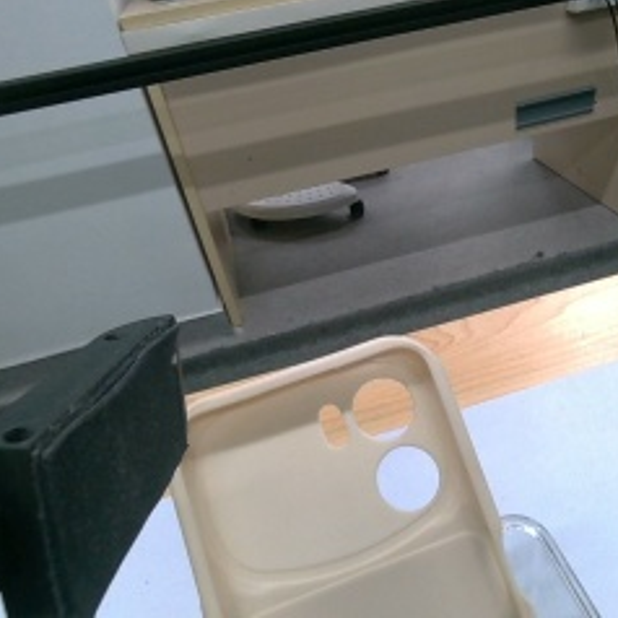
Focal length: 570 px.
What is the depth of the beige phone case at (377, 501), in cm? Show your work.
Real span ≈ 8.2 cm
Endpoints: (191, 559), (481, 469)
Span in the image = sqrt((481 - 191)^2 + (559 - 469)^2) = 304 px
Depth = focal length * real span / span in the image = 570 * 8.2 / 304 = 15.4 cm
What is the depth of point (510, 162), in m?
2.034
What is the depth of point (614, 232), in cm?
158.0
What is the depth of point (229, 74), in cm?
114.4
